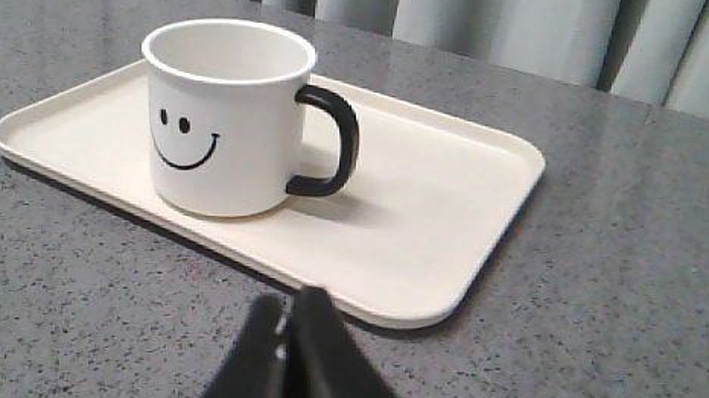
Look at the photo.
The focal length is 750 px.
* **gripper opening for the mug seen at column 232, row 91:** 107 millimeters
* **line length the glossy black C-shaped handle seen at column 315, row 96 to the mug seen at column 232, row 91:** 47 millimeters
